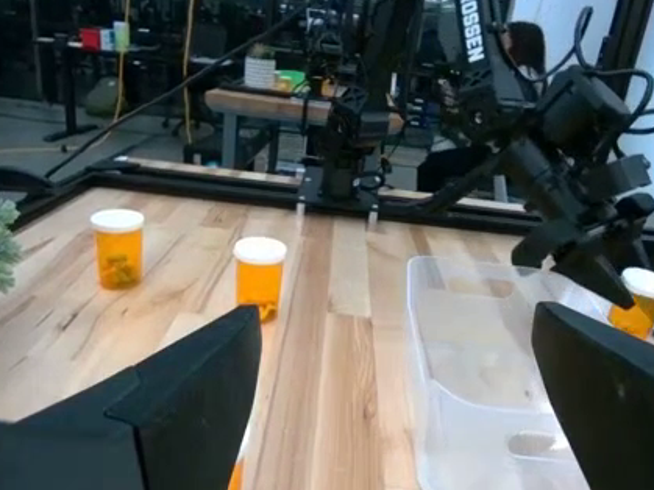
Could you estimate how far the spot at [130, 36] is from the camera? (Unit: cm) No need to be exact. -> about 375 cm
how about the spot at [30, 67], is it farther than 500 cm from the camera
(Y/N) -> N
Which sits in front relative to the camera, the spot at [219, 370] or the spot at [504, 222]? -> the spot at [219, 370]
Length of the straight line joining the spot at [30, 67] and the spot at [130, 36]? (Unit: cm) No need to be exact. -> about 88 cm
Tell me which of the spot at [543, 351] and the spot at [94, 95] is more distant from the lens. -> the spot at [94, 95]
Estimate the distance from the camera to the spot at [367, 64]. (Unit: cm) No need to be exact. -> about 67 cm
